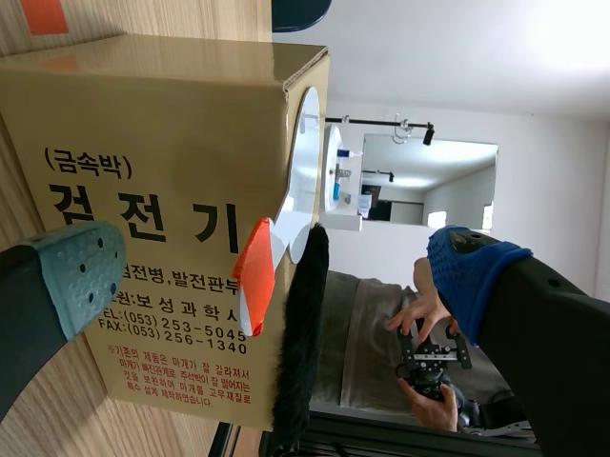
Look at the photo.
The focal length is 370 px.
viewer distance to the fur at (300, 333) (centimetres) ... 15.2
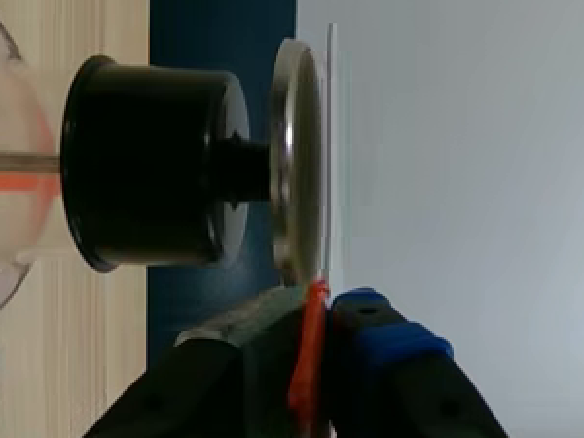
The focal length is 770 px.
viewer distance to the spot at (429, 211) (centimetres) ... 146.6
